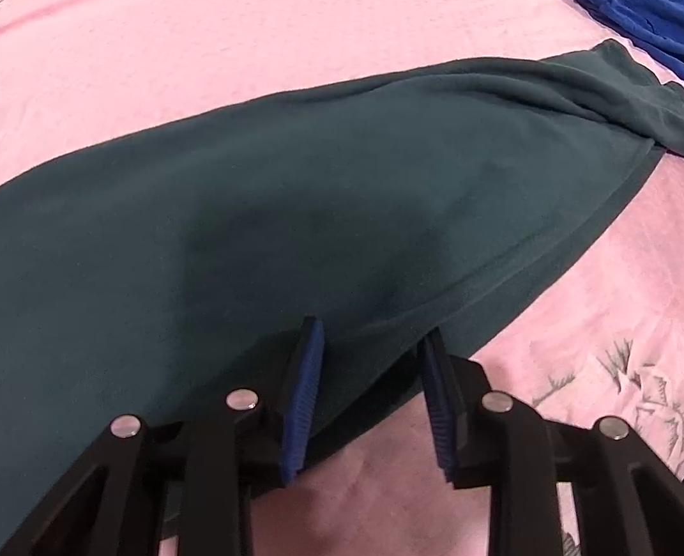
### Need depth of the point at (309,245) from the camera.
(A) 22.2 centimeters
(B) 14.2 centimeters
B

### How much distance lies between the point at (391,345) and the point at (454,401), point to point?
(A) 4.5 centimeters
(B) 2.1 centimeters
A

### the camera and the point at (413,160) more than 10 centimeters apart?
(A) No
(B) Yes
B

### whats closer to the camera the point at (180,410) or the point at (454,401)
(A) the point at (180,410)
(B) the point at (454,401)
B

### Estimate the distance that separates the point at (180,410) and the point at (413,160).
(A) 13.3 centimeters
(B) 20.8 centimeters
A

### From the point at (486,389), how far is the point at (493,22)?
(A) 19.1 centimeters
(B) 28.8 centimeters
B

